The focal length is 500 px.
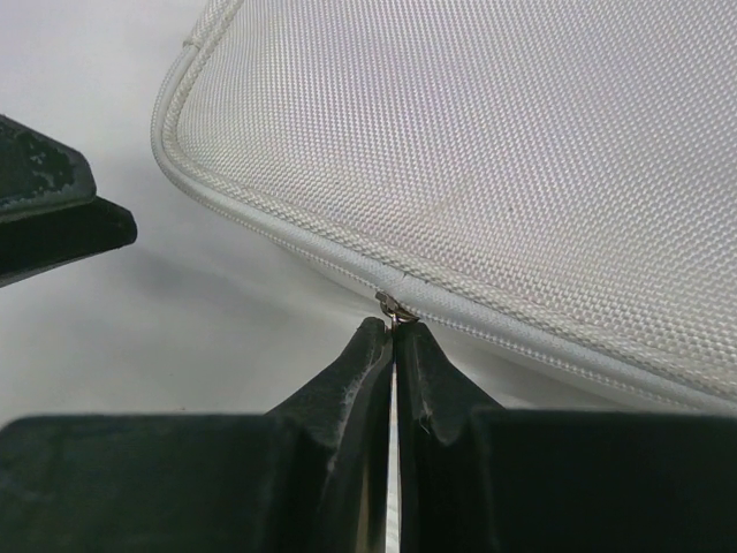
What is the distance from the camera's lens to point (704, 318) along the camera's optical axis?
4.38 inches

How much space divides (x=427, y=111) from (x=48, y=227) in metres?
0.14

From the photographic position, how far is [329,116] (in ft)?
0.51

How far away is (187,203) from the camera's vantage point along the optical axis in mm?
283

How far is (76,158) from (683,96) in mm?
159

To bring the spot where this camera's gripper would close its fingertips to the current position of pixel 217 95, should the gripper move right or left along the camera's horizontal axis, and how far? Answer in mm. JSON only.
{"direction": "left", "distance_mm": 60}

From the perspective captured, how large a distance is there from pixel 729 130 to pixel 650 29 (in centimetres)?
3.8

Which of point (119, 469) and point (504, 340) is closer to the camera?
point (119, 469)

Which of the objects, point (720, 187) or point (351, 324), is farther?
point (351, 324)

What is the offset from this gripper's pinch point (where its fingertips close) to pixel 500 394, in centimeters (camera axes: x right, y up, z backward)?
(4.3, -2.9, -4.2)

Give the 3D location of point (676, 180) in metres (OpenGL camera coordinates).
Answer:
(0.079, 0.025, -0.120)

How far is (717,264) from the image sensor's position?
0.369 ft

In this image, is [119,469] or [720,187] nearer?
[119,469]

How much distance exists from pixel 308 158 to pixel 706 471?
137mm

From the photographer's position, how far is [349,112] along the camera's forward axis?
0.15 m

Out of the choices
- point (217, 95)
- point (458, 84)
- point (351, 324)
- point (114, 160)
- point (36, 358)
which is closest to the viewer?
point (458, 84)

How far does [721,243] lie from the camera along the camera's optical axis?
0.371ft

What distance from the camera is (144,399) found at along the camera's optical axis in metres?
0.25

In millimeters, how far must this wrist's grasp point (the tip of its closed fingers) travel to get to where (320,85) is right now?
83

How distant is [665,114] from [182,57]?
6.40 inches

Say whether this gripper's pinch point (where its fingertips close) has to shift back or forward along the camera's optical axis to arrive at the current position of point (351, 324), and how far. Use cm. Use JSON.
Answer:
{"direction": "forward", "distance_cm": 7.5}

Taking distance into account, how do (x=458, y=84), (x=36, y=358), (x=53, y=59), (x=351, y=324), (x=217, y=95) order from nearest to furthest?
1. (x=458, y=84)
2. (x=217, y=95)
3. (x=351, y=324)
4. (x=36, y=358)
5. (x=53, y=59)

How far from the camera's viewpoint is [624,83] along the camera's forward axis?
13.2 centimetres

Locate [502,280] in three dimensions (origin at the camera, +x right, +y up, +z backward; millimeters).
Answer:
(35, -1, -126)

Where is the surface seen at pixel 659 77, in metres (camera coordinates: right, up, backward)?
(0.080, 0.054, -0.129)

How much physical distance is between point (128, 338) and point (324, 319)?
0.11 metres

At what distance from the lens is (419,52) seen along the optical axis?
0.510 ft
